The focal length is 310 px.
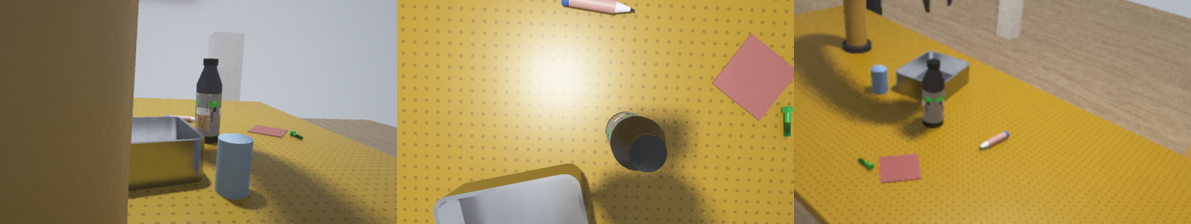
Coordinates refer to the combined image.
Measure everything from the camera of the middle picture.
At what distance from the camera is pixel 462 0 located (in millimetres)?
395

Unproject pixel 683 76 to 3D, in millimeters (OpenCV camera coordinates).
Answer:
(115, -47, 403)

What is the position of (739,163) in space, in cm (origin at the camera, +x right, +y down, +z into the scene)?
(19.2, 7.0, 40.9)

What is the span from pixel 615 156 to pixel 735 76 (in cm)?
21.7

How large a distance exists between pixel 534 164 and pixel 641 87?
17.5cm

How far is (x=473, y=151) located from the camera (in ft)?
1.326

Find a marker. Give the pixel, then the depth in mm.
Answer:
[593,3], 381 mm

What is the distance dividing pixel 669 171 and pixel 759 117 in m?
0.138

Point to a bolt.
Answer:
[787,119]

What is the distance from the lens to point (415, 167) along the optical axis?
15.91 inches

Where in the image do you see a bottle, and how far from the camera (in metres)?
(641,146), 0.239 metres

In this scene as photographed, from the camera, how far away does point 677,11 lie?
39.9cm

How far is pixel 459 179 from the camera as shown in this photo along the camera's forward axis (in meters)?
0.405

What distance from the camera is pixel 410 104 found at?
0.400 meters

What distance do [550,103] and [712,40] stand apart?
225 millimetres

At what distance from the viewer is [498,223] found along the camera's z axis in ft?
1.331

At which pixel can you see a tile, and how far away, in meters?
[755,77], 0.401 meters

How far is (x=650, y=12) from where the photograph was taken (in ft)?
1.308
